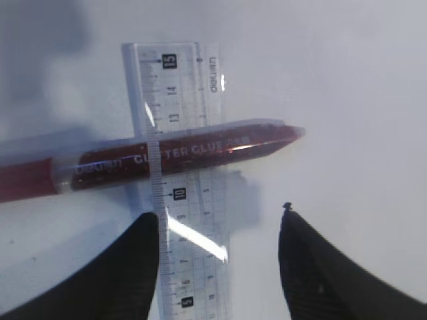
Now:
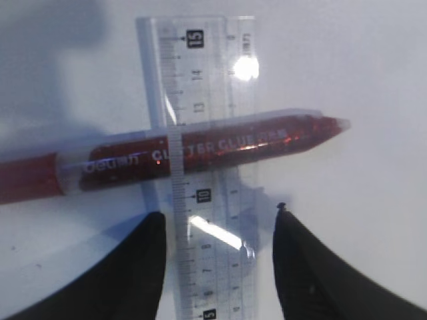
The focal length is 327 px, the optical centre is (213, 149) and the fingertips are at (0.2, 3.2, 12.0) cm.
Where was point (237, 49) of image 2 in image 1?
[205, 69]
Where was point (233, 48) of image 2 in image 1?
[201, 68]
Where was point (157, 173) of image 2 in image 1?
[138, 174]
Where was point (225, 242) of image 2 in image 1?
[200, 235]
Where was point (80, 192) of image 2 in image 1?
[71, 191]
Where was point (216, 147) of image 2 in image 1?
[189, 152]
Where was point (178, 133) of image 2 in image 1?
[156, 140]
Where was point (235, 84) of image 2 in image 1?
[205, 98]
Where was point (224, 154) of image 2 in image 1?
[197, 157]
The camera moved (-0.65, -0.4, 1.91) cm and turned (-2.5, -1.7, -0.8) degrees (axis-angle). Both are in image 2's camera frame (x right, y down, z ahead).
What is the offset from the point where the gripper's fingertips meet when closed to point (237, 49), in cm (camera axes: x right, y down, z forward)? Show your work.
In image 1: (205, 69)
Lens distortion: small
With the camera's turn undone = (205, 69) rotated by (2.5, 1.7, 0.8) degrees = (216, 54)
Parallax in x = 216 - 237 = -21 px
Pixels from centre = 216 - 213 = 3 px
Depth = (focal length * move right - pixels from centre * move ahead) / parallax = (327 * (-0.65) - 3 * 1.91) / (-21) = (-212.55 - 5.73) / (-21) = -218.28 / (-21) = 10.4 cm
Right of the camera = (x - centre x) * depth / focal length = (237 - 213) * 10.4 / 327 = 0.8 cm
Down from the camera = (y - centre y) * depth / focal length = (49 - 149) * 10.4 / 327 = -3.2 cm
Offset = (right, down, depth) - fingertips = (0.8, -3.2, 10.4) - (0.2, 3.2, 12.0) = (0.6, -6.4, -1.6) cm
Is that point where the fingertips would close? no
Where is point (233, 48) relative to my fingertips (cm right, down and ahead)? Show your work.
In image 1: (201, 68)
Lens distortion: small
With the camera's turn undone = (201, 68) rotated by (2.5, 1.7, 0.8) degrees = (212, 53)
Parallax in x = 212 - 233 = -21 px
Pixels from centre = 212 - 213 = -1 px
Depth = (focal length * move right - pixels from centre * move ahead) / parallax = (327 * (-0.65) - (-1) * 1.91) / (-21) = (-212.55 - (-1.91)) / (-21) = -210.64 / (-21) = 10.0 cm
Right of the camera = (x - centre x) * depth / focal length = (233 - 213) * 10.0 / 327 = 0.6 cm
Down from the camera = (y - centre y) * depth / focal length = (48 - 149) * 10.0 / 327 = -3.1 cm
Offset = (right, down, depth) - fingertips = (0.6, -3.1, 10.0) - (0.2, 3.2, 12.0) = (0.4, -6.3, -2.0) cm
Is that point where the fingertips would close? no
